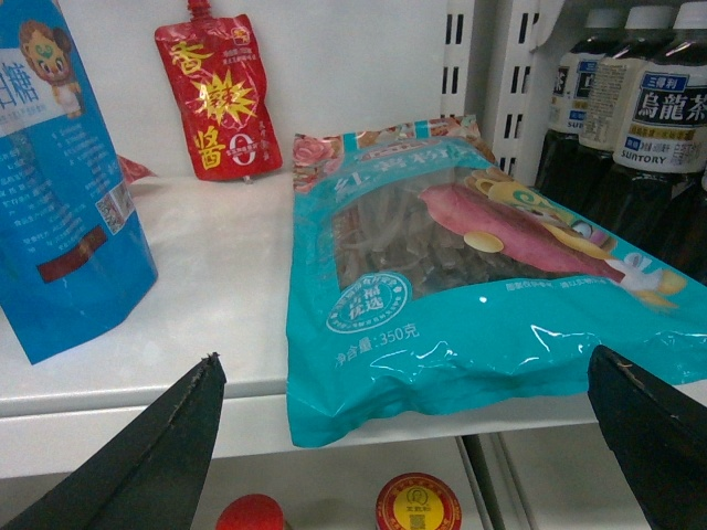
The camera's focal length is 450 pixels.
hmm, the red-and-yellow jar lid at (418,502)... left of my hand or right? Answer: Right.
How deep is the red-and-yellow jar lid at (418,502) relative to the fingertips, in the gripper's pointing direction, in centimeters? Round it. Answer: About 13 centimeters.
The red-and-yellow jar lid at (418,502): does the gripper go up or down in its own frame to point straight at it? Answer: Down.
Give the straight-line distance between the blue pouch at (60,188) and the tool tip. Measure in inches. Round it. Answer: About 8 inches.
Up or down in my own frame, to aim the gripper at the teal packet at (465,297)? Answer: Down.
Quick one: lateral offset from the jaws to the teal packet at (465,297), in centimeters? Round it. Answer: 4 centimeters to the right.
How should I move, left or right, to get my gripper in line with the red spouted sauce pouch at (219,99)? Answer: Left.
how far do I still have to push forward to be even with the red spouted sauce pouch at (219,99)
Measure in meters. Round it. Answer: About 0.39 meters.
